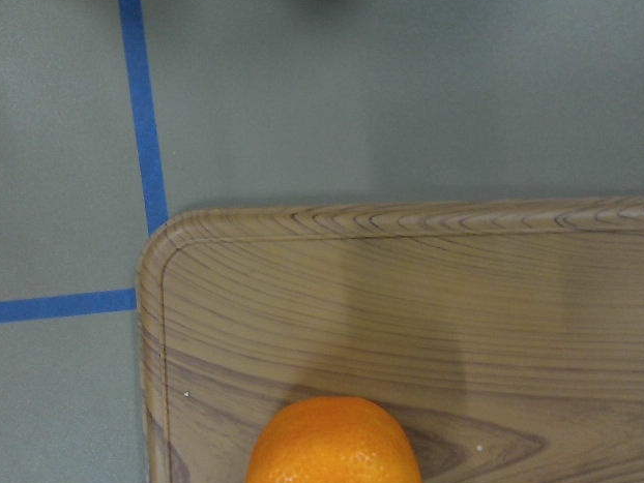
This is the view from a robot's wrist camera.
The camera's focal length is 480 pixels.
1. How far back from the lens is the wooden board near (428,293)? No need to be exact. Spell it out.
twenty-one centimetres
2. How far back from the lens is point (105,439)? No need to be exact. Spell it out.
twenty-three centimetres
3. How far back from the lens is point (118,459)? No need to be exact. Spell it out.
twenty-three centimetres
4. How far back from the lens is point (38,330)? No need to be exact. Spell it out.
twenty-three centimetres
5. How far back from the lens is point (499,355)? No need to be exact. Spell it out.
twenty-two centimetres
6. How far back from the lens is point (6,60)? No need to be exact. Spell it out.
twenty-two centimetres
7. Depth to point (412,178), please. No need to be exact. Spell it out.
twenty-two centimetres
